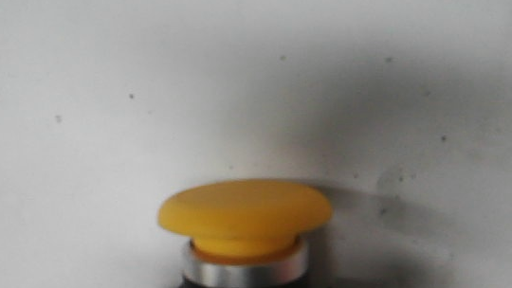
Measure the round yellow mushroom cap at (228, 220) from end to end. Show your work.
True size ≈ 4.1 cm
Edges: (160, 225), (331, 214)
Size in pixels = √((331 − 160)² + (225 − 214)²) = 171 px
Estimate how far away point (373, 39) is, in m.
0.11
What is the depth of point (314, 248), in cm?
12.6
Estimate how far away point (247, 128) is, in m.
0.12
